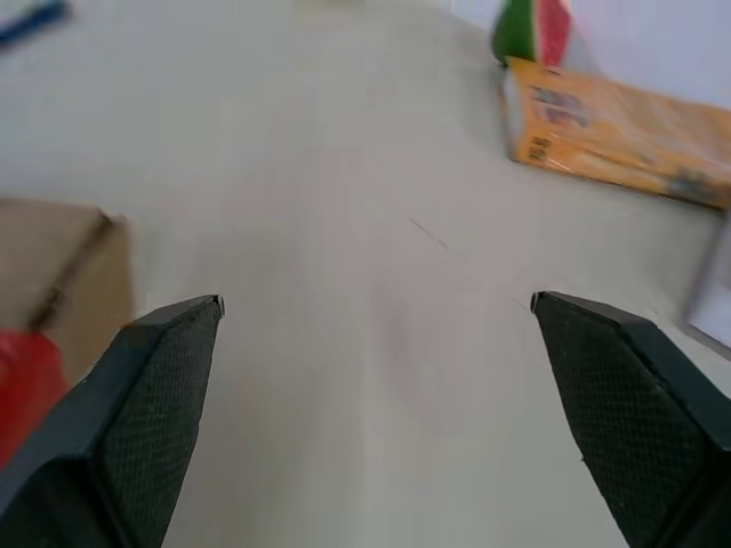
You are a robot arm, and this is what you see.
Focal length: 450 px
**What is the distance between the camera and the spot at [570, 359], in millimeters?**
Maybe 87 millimeters.

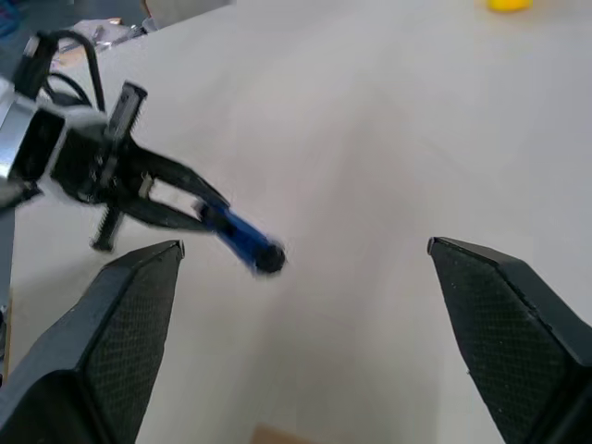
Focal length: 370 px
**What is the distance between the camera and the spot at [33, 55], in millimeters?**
Maybe 194 millimeters.

